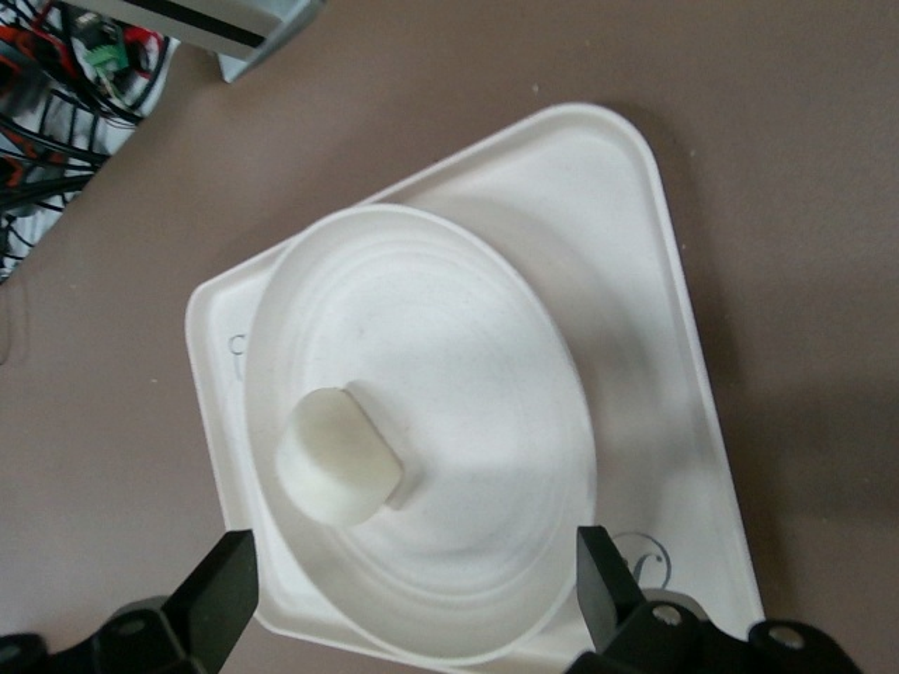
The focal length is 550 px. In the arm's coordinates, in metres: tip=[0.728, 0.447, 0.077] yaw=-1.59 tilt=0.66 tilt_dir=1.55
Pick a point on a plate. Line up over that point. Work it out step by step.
Plate: pixel (462, 379)
Going straight down, the gripper lands at: (534, 468)
Error right in the picture: about -0.035 m
Error up in the picture: about 0.033 m
Picture right, in the arm's axes = (cos(yaw), sin(yaw)) = (cos(-1.59), sin(-1.59)) = (-0.019, -1.000)
Picture up, in the arm's axes = (-sin(yaw), cos(yaw)) = (1.000, -0.019)
Move = error right * picture right + error up * picture up = -0.035 * (-0.019, -1.000) + 0.033 * (1.000, -0.019) = (0.034, 0.034) m
Target = tip + move = (0.728, 0.447) + (0.034, 0.034) = (0.762, 0.481) m
Distance to move = sqrt(0.034^2 + 0.034^2) = 0.048 m
Lined up before the move (within 0.02 m)? 0.048 >= 0.02, so no
